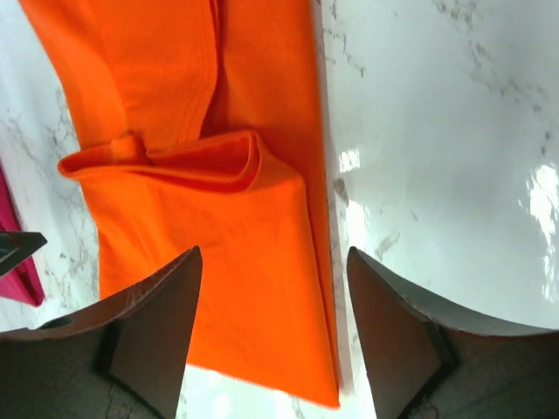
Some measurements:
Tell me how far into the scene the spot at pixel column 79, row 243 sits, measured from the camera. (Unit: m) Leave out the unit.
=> 0.365
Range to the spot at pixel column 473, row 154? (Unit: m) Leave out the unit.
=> 0.154
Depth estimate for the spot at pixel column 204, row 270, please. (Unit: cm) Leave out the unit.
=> 24.1
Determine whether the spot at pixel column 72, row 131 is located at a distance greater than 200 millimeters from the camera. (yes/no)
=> yes
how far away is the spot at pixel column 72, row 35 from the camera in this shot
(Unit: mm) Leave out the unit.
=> 251
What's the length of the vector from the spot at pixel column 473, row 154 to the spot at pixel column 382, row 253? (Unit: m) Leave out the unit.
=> 0.069
